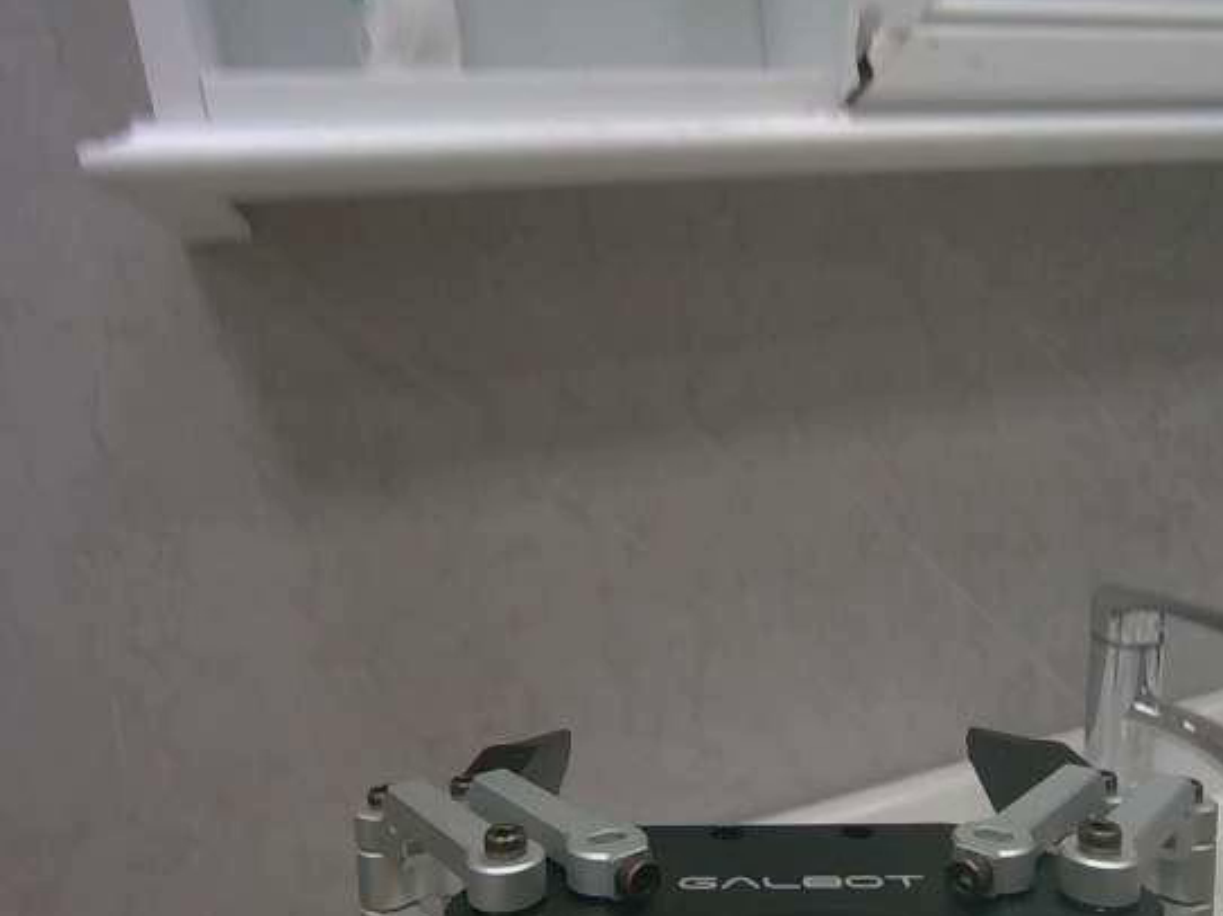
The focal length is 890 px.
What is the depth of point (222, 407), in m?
0.426
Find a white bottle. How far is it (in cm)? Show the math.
Position in the image: (409, 25)
Opposite edges: (362, 30), (459, 30)
Size in pixels = 459 - 362 = 97 px
Actual size ~ 3.8 cm
Depth = focal length * actual size / size in pixels = 890 * 3.8 / 97 = 34.9 cm
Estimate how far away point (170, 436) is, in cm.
42.1
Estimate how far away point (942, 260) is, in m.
0.536
